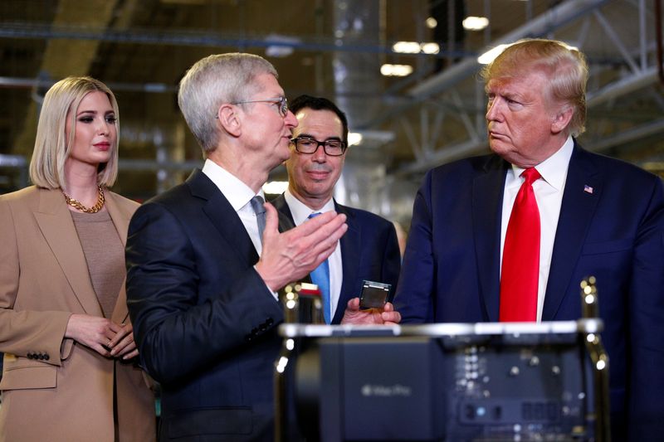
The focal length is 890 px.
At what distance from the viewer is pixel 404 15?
12.7 m

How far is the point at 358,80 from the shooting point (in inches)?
379

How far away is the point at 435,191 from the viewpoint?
276 cm

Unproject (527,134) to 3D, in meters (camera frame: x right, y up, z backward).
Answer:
(0.57, 0.25, -2.60)

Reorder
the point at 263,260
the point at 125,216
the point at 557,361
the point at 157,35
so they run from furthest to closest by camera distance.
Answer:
the point at 157,35, the point at 125,216, the point at 263,260, the point at 557,361

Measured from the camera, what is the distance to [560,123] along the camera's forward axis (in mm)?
2645

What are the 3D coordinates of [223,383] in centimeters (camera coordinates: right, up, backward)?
(-27, -41, -225)

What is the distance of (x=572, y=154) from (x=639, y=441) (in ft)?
2.79

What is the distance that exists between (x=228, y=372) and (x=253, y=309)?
0.26 m

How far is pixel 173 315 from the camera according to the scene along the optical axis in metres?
2.13

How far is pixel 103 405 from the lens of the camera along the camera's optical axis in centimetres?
291

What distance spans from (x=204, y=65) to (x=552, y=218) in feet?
3.54

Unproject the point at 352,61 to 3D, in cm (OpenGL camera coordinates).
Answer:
(22, 170, -951)

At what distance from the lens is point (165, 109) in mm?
16297

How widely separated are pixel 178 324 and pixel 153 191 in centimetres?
1689

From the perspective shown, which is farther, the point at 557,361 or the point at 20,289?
the point at 20,289

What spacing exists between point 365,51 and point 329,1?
6.54 ft

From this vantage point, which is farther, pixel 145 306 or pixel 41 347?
pixel 41 347

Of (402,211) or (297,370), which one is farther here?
(402,211)

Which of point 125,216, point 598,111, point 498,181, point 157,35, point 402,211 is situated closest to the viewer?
point 498,181

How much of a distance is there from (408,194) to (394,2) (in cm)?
473

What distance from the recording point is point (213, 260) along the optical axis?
228cm

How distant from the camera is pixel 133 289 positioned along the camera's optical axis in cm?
221
